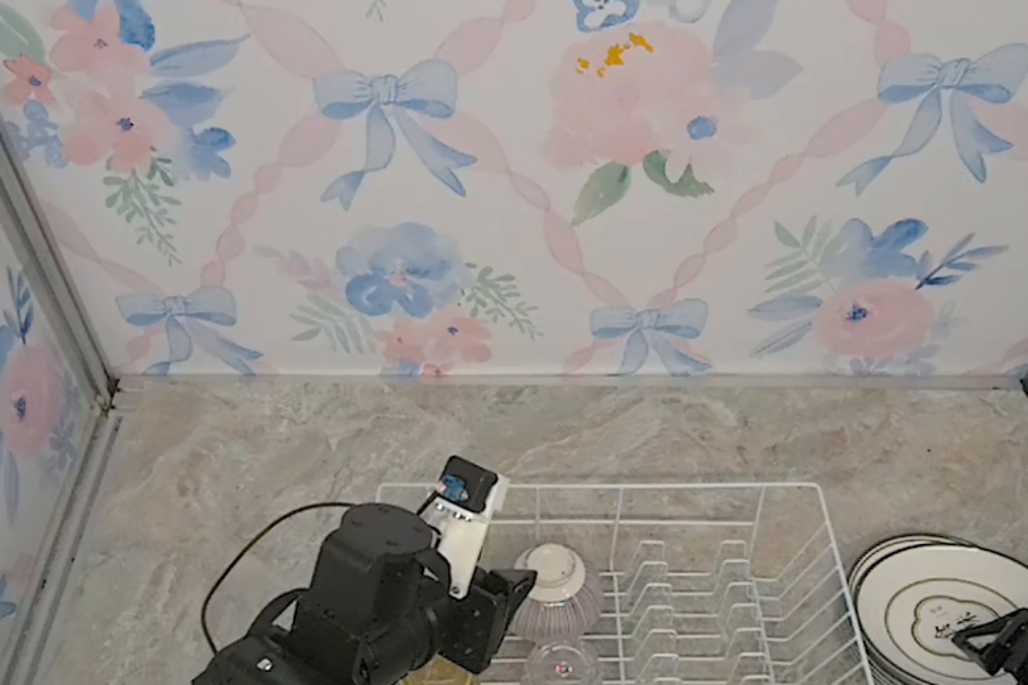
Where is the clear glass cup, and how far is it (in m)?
(562, 680), 0.854 m
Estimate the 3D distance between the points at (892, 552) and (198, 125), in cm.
83.9
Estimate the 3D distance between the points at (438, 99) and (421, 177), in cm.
8.9
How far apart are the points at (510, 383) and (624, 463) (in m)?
0.181
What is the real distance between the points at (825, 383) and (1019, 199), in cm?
30.0
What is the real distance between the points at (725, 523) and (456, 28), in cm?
58.2
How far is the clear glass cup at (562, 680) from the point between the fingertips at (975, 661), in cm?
39.6
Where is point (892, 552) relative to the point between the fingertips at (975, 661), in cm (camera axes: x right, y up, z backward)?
-3.7, 9.5, -10.5
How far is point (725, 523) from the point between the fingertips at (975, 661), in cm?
29.2
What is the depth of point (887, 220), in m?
1.090
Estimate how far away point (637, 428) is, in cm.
118.6
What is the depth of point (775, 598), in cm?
101.9
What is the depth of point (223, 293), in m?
1.167
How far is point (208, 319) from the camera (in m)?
1.201
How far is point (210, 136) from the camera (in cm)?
100.8
